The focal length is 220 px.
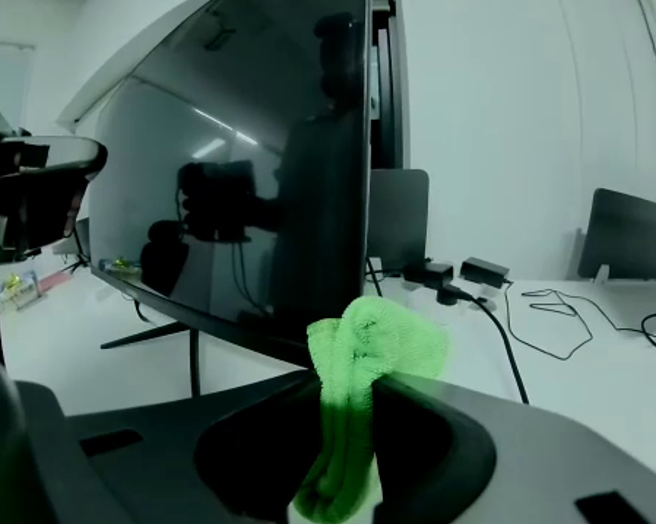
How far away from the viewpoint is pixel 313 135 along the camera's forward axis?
12.0 cm

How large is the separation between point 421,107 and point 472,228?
324 millimetres

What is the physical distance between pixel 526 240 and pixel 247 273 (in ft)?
2.16

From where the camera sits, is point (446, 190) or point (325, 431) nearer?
point (325, 431)

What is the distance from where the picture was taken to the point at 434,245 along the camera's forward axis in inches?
20.61

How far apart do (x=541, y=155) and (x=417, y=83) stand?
36.7cm

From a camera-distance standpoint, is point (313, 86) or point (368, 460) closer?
point (368, 460)

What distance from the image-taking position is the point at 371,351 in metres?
0.09

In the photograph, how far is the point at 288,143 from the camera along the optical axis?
127 millimetres

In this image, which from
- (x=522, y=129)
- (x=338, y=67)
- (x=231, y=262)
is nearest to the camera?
(x=338, y=67)

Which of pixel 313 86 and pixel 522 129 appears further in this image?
pixel 522 129

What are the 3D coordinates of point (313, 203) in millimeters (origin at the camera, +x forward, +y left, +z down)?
(125, 9, -33)

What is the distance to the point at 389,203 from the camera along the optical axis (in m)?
0.46

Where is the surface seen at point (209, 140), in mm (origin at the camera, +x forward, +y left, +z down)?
(158, 97, -97)

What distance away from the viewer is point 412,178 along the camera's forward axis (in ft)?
1.41

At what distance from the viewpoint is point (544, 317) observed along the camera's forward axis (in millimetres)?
303

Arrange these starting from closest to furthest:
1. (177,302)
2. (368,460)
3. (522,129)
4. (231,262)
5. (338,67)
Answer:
1. (368,460)
2. (338,67)
3. (231,262)
4. (177,302)
5. (522,129)

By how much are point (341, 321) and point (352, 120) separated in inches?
4.18

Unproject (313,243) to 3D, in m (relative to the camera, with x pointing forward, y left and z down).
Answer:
(0.131, 0.009, -0.011)

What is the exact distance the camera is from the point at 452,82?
0.39m

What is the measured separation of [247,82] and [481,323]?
0.45 metres

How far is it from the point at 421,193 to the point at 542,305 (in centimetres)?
36.2

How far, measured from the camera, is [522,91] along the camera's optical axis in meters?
0.35
